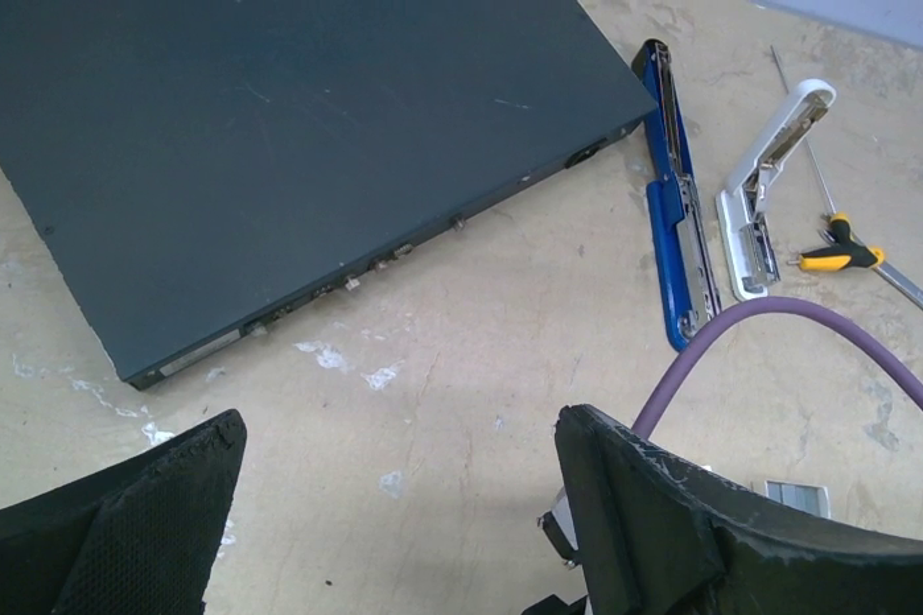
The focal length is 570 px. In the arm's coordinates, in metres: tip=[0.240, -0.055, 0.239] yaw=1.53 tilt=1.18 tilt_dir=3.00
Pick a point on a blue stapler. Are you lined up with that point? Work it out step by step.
Blue stapler: at (679, 225)
Spot straight below the gripper: (341, 477)
Offset right in the image ≈ 0.259 m
Offset up in the image ≈ 0.201 m
Image right, in the arm's axes = (cos(yaw), sin(yaw)) = (cos(1.53), sin(1.53)) = (0.041, 0.999)
Image up, in the arm's axes = (-sin(yaw), cos(yaw)) = (-0.999, 0.041)
Move = offset right * image right + offset up * image up = 0.259 * (0.041, 0.999) + 0.201 * (-0.999, 0.041) = (-0.190, 0.267) m
Goal = tip + move = (0.240, -0.055) + (-0.190, 0.267) = (0.050, 0.212) m
Length of the move = sqrt((-0.190)^2 + 0.267^2) = 0.328 m
Lined up (within 0.02 m)? 0.328 >= 0.02, so no
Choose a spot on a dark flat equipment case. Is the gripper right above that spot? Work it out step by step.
Dark flat equipment case: at (268, 145)
Spot straight below the gripper: (341, 477)
Offset right in the image ≈ -0.062 m
Offset up in the image ≈ 0.204 m
Image right, in the arm's axes = (cos(yaw), sin(yaw)) = (cos(1.53), sin(1.53)) = (0.041, 0.999)
Image up, in the arm's axes = (-sin(yaw), cos(yaw)) = (-0.999, 0.041)
Move = offset right * image right + offset up * image up = -0.062 * (0.041, 0.999) + 0.204 * (-0.999, 0.041) = (-0.206, -0.054) m
Goal = tip + move = (0.240, -0.055) + (-0.206, -0.054) = (0.034, -0.109) m
Length of the move = sqrt((-0.206)^2 + (-0.054)^2) = 0.213 m
Lined up (within 0.02 m)? 0.213 >= 0.02, so no
